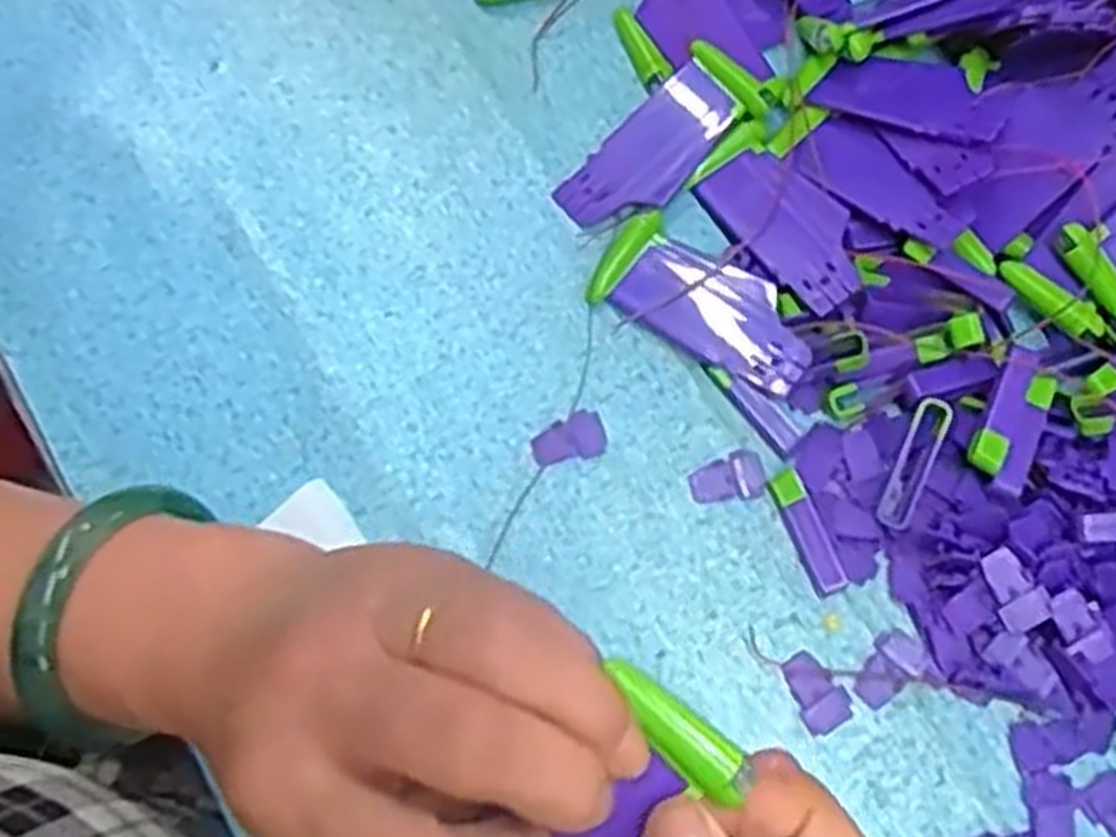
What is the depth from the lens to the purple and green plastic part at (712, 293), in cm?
42.6
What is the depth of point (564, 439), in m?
0.414
